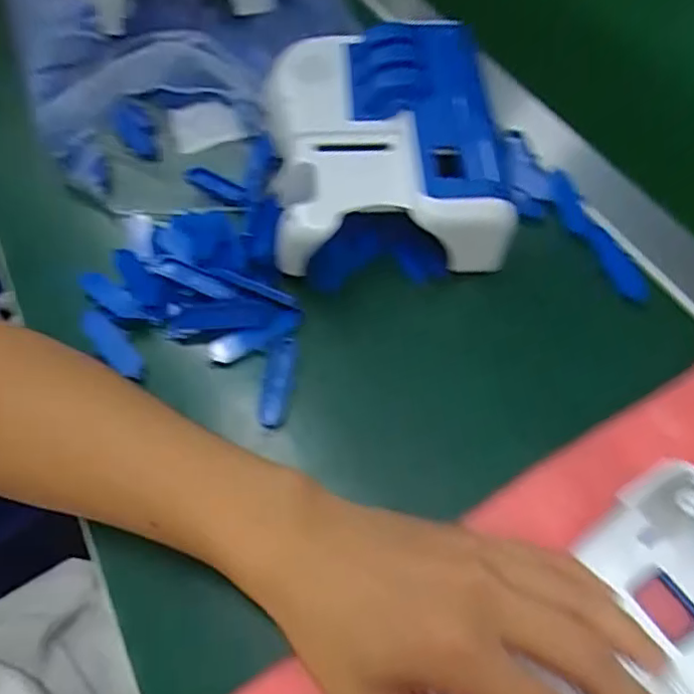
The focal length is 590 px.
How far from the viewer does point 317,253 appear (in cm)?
32.9

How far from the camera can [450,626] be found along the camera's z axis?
0.195 metres

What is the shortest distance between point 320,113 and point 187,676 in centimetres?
32.2

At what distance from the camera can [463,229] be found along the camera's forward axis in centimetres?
32.6

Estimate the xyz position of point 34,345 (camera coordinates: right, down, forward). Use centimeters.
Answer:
(-15.4, -0.1, 28.8)

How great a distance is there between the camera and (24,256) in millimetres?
610

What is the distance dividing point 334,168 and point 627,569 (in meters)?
0.254

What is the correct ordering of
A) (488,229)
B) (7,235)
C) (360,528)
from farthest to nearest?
(7,235) → (488,229) → (360,528)

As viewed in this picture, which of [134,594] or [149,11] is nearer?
[134,594]

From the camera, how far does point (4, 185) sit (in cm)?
55.5

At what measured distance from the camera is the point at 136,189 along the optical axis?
1.348 feet

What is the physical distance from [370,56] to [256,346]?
0.194 meters

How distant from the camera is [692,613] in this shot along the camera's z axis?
9.51 inches

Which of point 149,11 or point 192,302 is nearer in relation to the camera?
point 192,302

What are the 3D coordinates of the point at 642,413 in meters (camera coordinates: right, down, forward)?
(0.148, 0.034, 0.294)

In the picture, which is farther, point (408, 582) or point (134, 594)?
point (134, 594)

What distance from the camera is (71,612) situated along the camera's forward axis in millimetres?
417

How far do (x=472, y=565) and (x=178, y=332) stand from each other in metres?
0.213

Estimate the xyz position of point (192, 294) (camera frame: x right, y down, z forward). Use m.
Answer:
(-0.090, -0.031, 0.340)

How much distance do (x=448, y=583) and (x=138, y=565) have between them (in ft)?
0.543

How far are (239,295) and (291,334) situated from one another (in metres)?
0.037

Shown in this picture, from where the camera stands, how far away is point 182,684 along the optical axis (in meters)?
0.296

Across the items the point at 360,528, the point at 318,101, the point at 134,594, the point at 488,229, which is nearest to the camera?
the point at 360,528
